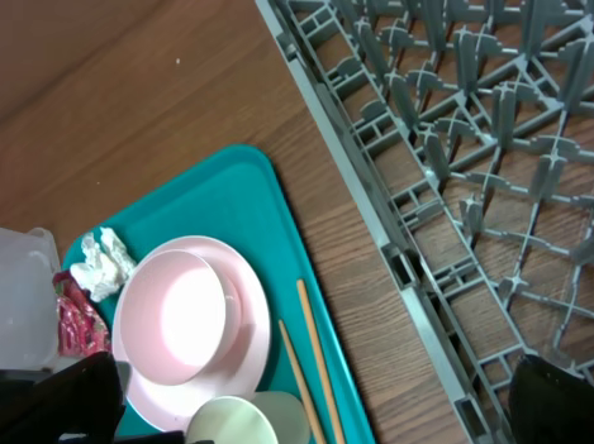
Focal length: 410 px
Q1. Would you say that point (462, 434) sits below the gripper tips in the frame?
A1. yes

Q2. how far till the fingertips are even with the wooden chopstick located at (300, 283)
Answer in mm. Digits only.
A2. 244

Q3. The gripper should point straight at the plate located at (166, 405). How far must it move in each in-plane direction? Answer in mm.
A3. left: 143 and down: 252

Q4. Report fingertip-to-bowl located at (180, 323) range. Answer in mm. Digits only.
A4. 349

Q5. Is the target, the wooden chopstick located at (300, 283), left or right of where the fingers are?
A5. left

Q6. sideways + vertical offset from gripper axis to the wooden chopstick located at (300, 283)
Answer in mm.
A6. left: 13 and down: 130

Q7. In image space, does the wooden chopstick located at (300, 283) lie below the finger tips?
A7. no

